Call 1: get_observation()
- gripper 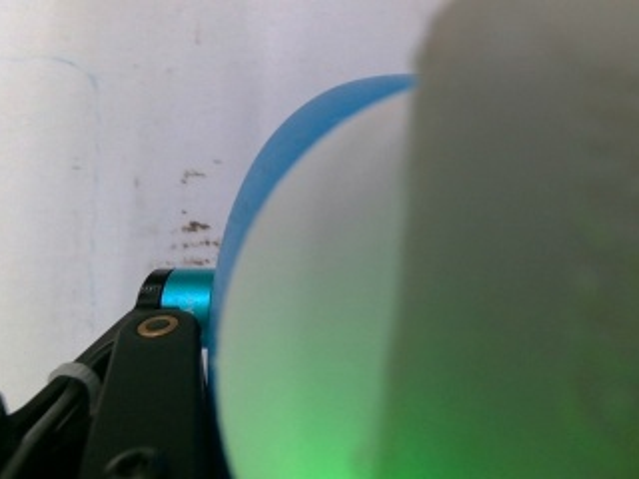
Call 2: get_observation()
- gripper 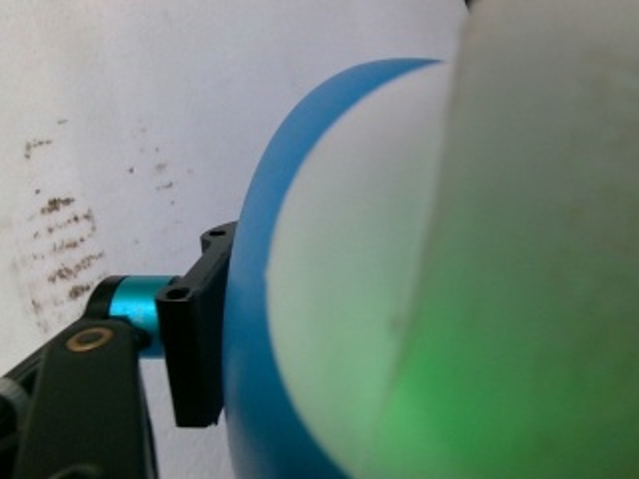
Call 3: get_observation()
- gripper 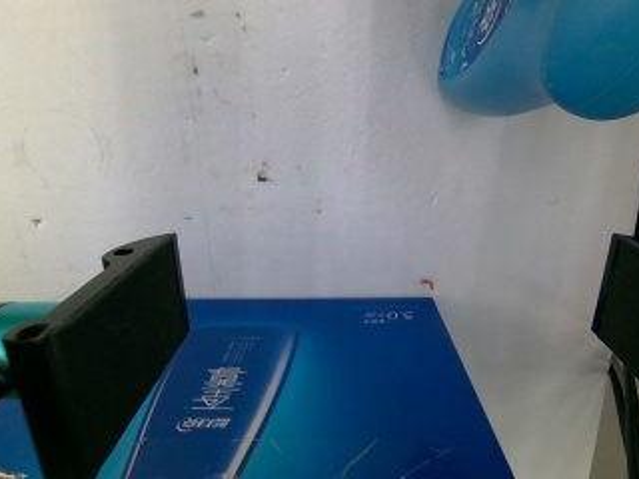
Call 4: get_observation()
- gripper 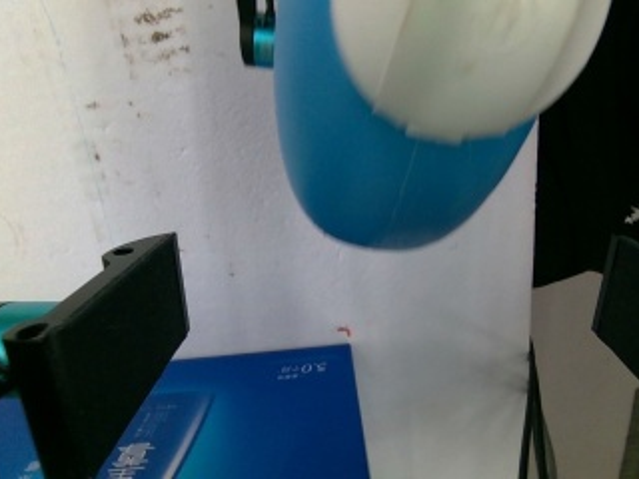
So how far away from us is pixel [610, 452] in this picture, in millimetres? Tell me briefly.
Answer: Looks like 1163 millimeters.
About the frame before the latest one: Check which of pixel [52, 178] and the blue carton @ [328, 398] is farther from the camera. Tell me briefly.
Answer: pixel [52, 178]
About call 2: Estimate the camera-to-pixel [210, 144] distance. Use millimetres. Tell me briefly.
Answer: 230 millimeters.
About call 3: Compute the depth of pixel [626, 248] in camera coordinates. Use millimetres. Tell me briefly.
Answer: 86 millimeters or so.
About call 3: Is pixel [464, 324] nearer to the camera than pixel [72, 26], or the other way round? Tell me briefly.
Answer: The nearer one is pixel [72, 26].
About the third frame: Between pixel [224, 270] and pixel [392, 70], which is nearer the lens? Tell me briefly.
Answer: Pixel [392, 70] is nearer the lens.
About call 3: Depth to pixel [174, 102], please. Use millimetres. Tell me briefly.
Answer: 278 millimeters, roughly.
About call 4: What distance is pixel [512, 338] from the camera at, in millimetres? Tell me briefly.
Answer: Approximately 333 millimeters.
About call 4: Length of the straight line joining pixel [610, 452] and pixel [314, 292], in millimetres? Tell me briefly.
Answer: roughly 1310 millimeters
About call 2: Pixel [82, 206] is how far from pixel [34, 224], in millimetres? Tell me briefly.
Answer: My estimate is 25 millimeters.
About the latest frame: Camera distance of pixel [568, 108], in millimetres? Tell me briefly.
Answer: About 328 millimeters.
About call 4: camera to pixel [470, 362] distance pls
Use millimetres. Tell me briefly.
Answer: About 338 millimeters.
